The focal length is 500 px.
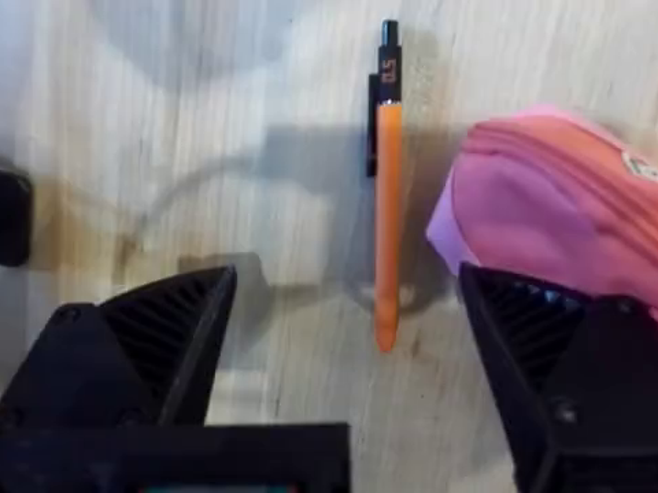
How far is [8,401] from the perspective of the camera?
0.449 feet

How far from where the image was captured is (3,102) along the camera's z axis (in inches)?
9.47

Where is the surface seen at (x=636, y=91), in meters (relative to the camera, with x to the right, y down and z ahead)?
(0.126, -0.064, 0.201)

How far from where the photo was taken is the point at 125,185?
242 mm

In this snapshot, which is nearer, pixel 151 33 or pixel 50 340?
pixel 50 340

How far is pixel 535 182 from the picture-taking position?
156 millimetres

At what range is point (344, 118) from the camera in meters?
0.220

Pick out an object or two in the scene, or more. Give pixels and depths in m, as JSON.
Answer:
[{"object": "pink bag", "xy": [583, 221], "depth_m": 0.144}, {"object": "pen", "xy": [387, 193], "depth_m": 0.219}]

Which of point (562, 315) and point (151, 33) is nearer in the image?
point (562, 315)

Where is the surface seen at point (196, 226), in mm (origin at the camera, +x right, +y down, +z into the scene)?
(-63, -10, 241)

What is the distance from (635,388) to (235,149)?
0.587 ft

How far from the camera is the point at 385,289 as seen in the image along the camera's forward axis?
0.751 ft

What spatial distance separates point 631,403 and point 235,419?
19.0 cm

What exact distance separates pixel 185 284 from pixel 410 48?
13.3 cm

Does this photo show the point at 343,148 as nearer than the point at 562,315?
No

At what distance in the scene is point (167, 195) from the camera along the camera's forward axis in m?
0.240

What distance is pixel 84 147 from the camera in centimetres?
24.0

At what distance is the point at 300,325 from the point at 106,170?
4.68 inches
